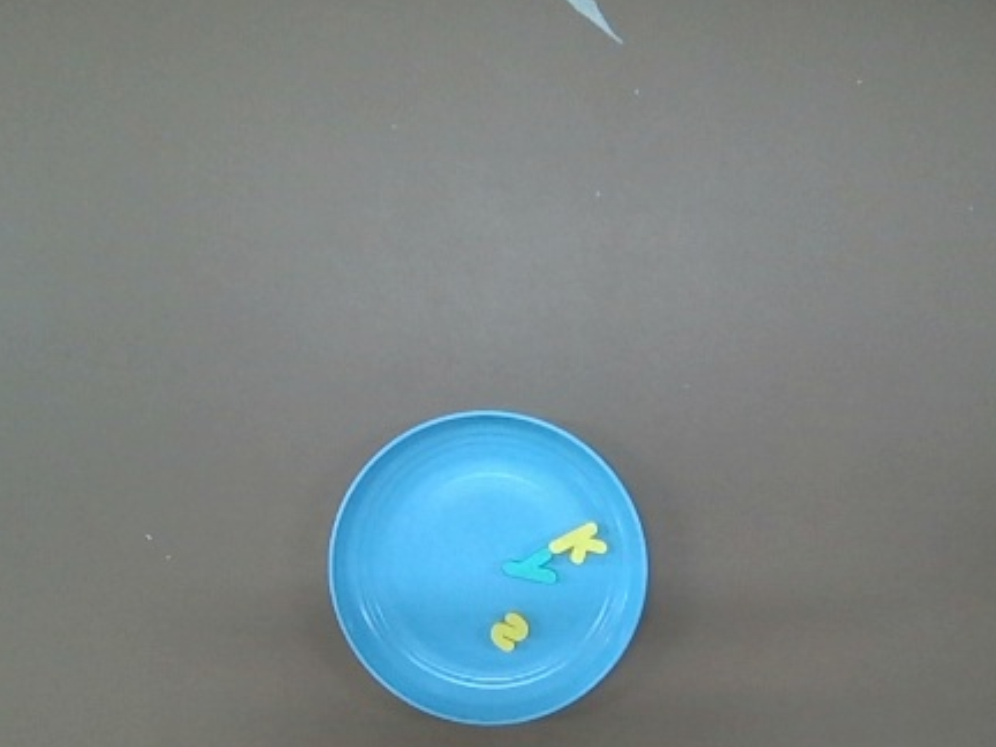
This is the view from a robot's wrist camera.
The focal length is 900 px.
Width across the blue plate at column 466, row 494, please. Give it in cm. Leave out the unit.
19.6

